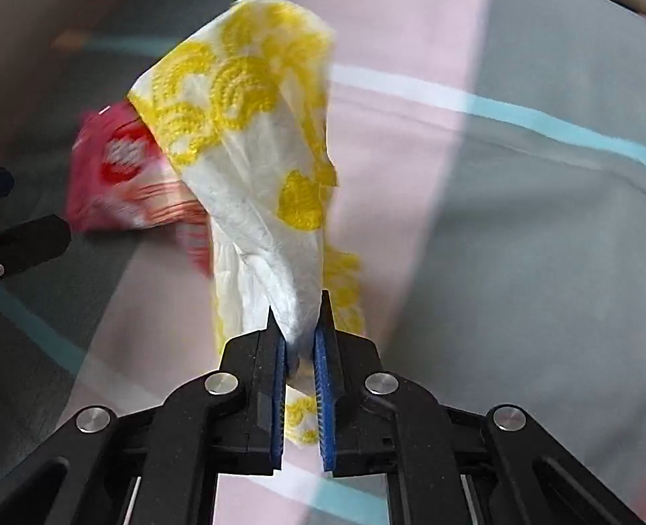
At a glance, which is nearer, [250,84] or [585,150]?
[250,84]

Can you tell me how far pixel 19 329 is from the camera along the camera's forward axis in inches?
8.52

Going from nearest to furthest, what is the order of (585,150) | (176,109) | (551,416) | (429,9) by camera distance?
(176,109), (551,416), (585,150), (429,9)

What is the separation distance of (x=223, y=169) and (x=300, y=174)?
0.018m

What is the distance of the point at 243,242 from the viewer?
0.319 ft

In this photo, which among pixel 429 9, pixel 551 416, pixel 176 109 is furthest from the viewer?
pixel 429 9

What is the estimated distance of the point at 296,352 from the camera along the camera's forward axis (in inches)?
4.11

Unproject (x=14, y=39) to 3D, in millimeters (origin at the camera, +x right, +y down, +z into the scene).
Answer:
(-295, -201, 267)

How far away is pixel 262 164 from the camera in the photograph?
0.091 meters

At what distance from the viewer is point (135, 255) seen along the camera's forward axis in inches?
8.67

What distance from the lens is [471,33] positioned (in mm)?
233

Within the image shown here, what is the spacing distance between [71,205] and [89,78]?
0.476 ft

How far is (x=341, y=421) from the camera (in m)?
0.076

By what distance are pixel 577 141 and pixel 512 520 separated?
0.726 ft

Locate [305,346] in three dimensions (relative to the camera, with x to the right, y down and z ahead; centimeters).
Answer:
(-0.4, 2.2, 10.5)

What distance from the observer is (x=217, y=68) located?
0.273 feet

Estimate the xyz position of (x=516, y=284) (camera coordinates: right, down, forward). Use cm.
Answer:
(9.6, 1.4, 18.9)

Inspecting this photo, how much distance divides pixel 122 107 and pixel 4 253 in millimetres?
102

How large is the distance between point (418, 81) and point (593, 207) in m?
0.128

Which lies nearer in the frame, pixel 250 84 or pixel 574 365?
pixel 250 84

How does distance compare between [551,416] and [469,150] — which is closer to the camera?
[551,416]

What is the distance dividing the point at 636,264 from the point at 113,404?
295 mm

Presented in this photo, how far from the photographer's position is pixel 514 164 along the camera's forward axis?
0.205m
